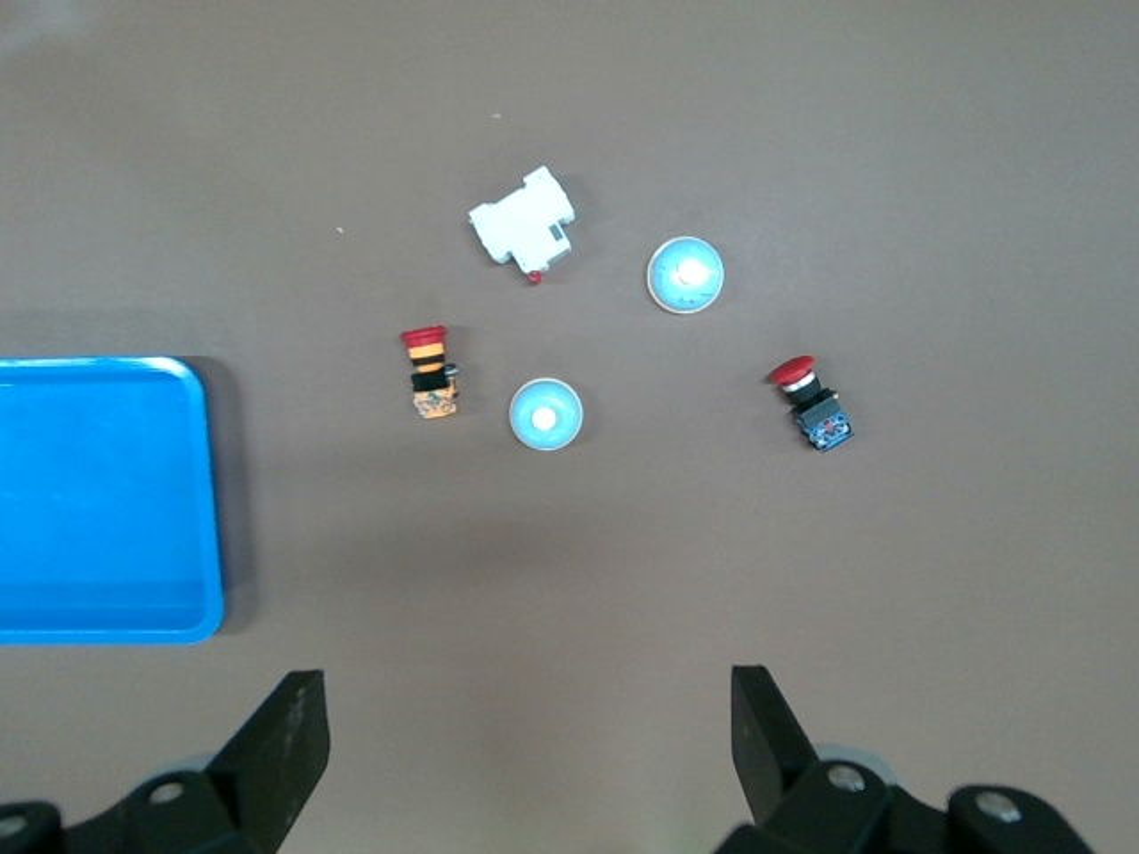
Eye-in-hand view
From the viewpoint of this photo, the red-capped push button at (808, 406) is 579mm away.
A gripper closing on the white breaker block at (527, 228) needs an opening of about 78mm.
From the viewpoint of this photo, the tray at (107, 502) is 641mm away.
